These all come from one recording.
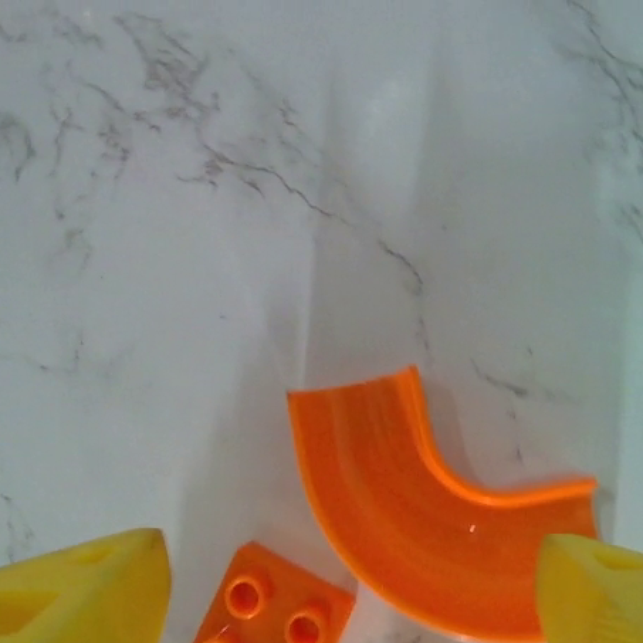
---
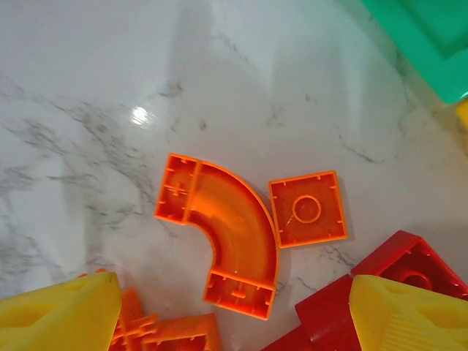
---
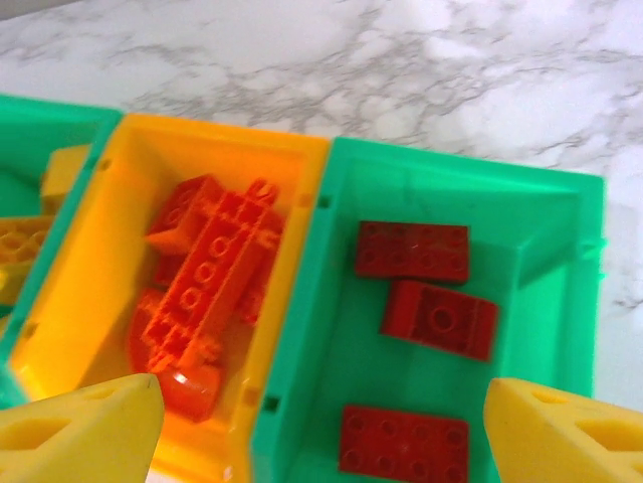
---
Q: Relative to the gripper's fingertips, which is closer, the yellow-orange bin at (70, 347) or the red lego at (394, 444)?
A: the red lego
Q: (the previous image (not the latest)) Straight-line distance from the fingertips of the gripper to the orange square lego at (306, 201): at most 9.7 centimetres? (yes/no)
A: yes
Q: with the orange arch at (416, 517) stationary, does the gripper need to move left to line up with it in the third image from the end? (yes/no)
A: no
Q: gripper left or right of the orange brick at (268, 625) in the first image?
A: right
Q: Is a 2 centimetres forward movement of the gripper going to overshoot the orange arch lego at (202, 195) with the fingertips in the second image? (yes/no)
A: no
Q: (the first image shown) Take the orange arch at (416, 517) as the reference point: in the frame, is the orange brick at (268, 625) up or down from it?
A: down
